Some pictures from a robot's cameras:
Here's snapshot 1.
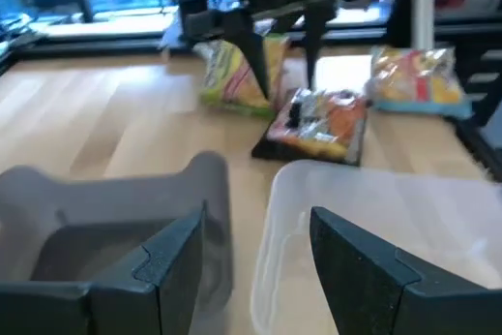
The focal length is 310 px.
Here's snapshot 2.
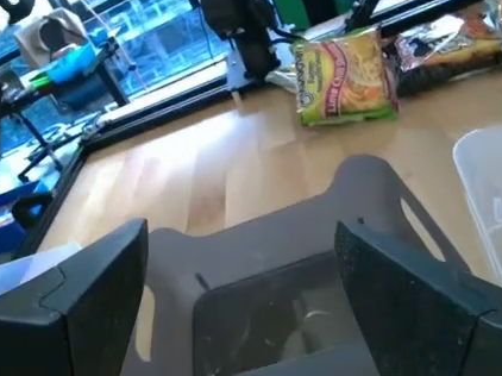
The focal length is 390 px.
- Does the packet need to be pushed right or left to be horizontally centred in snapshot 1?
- Left
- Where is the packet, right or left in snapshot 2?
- Right
